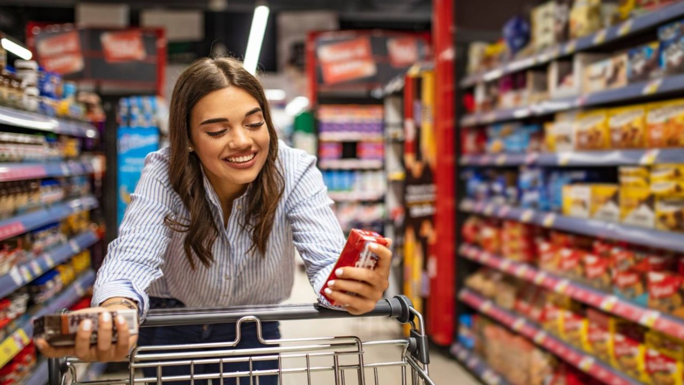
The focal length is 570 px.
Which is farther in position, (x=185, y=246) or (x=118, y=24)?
(x=118, y=24)

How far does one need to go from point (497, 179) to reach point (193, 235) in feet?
9.52

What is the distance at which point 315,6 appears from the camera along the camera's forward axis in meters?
13.5

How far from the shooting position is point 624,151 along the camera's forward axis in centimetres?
267

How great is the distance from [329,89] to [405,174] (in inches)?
168

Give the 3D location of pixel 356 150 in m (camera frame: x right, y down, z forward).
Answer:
(0.21, -0.63, 8.64)

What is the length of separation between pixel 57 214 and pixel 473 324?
2964 mm

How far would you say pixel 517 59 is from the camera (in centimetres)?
365

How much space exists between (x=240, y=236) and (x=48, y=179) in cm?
250

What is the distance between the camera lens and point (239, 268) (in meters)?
1.64

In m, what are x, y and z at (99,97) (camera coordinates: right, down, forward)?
(-2.21, -0.86, 5.21)

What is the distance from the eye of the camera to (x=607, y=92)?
9.23ft

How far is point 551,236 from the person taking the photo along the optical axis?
344 cm

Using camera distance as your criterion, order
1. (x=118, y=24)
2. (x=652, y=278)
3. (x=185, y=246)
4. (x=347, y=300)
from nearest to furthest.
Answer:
(x=347, y=300) < (x=185, y=246) < (x=652, y=278) < (x=118, y=24)

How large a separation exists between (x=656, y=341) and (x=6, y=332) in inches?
116

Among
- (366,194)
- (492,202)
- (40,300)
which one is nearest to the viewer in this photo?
(40,300)

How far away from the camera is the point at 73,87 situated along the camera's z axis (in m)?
4.01

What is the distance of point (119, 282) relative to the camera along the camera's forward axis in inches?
50.6

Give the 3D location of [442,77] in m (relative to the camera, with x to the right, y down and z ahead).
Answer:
(0.79, -0.90, 4.48)

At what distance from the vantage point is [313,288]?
5.00 ft

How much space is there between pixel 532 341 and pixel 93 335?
3.19 meters

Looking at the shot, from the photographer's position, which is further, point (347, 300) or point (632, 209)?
point (632, 209)

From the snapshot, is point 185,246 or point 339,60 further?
point 339,60
